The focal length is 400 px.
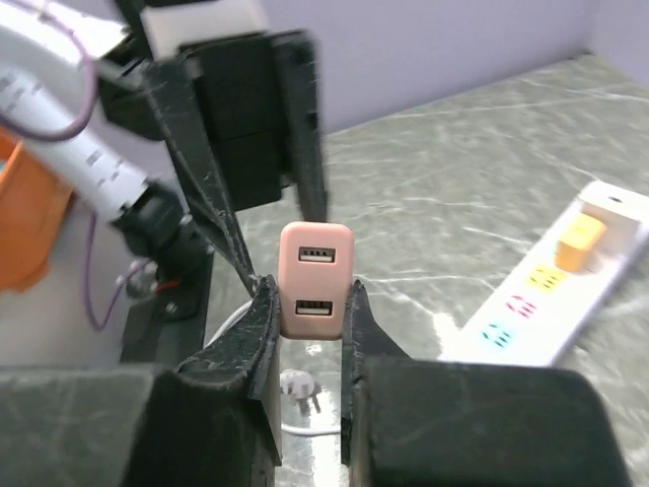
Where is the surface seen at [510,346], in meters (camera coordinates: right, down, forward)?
(0.169, 0.100, 0.376)

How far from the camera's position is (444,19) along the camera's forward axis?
67.9 cm

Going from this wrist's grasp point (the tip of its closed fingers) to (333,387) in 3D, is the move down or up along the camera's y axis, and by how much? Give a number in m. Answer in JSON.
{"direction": "down", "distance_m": 0.139}

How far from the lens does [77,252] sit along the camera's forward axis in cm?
72.3

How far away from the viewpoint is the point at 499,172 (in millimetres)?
569

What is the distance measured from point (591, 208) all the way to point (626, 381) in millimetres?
164

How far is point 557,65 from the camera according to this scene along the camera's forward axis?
69.9 cm

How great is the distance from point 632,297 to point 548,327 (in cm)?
10.8

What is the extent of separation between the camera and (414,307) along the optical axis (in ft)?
1.529

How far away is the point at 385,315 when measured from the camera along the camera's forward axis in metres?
0.470

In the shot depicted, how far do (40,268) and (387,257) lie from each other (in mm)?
604

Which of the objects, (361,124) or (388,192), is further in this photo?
(361,124)

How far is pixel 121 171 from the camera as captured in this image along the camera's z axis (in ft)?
1.599

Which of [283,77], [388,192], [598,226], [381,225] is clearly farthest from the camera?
[388,192]

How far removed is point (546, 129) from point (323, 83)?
1.264ft

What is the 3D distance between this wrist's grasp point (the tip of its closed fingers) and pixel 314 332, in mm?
21

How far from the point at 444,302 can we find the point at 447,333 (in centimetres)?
3.9

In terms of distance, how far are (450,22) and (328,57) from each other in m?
0.219

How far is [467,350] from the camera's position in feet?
1.262

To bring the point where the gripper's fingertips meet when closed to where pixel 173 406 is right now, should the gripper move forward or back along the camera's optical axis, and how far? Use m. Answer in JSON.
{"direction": "back", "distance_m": 0.102}

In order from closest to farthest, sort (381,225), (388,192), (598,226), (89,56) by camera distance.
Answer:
1. (89,56)
2. (598,226)
3. (381,225)
4. (388,192)

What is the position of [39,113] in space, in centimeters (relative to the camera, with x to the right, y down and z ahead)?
(-30.8, -13.4, 41.4)

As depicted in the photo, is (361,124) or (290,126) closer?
(290,126)

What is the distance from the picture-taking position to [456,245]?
0.508m

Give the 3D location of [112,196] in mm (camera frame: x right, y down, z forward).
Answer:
(-267, -54, 480)

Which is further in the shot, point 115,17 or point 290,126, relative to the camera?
point 115,17

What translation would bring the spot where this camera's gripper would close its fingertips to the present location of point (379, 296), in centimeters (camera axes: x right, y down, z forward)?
(6.3, 4.9, 34.0)
